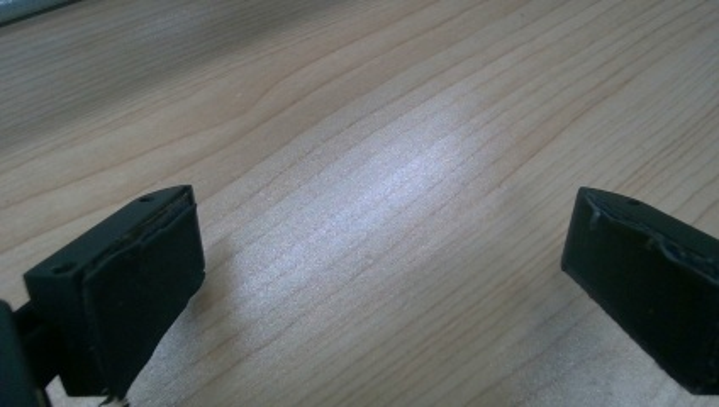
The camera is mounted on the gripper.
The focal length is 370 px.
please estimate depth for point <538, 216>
about 0.117m

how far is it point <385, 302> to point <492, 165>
about 0.059m

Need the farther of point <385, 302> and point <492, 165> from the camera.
point <492, 165>

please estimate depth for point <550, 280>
about 0.108m

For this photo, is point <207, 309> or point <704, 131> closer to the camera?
point <207, 309>

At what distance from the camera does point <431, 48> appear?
about 0.144m

